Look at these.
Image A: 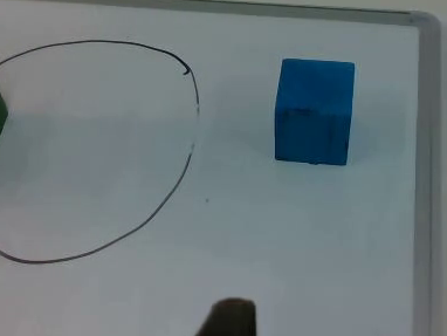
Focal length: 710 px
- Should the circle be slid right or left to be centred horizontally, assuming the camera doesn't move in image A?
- Right
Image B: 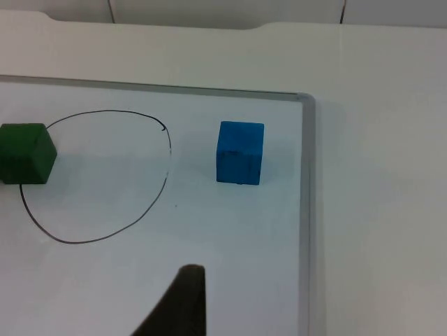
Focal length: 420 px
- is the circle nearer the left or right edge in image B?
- Left
